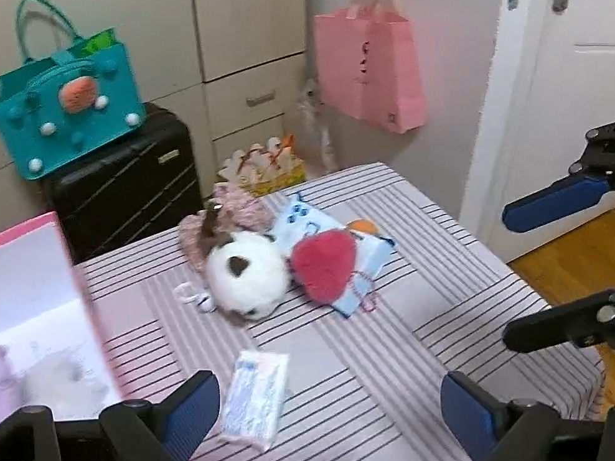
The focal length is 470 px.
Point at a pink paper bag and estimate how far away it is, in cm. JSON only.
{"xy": [366, 51], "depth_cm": 99.6}
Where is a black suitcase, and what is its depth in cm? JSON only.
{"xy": [127, 191], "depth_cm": 93.1}
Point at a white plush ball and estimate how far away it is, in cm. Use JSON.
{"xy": [249, 278], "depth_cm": 38.8}
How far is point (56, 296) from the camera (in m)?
0.414
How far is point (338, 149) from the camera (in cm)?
139.5
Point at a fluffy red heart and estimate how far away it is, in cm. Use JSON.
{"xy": [321, 261], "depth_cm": 39.9}
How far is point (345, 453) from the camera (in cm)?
33.6
